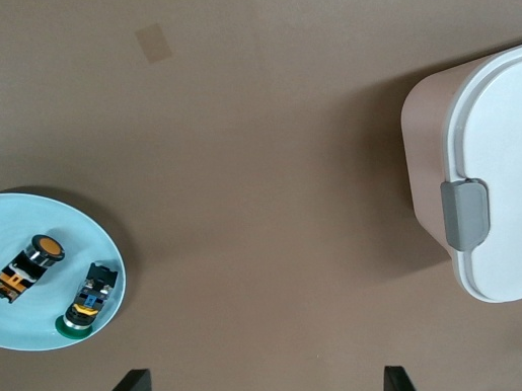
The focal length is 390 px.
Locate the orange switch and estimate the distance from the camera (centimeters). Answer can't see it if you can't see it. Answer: (24, 267), 38cm
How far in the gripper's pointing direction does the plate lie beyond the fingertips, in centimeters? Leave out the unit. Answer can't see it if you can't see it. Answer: 27
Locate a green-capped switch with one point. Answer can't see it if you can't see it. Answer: (87, 301)
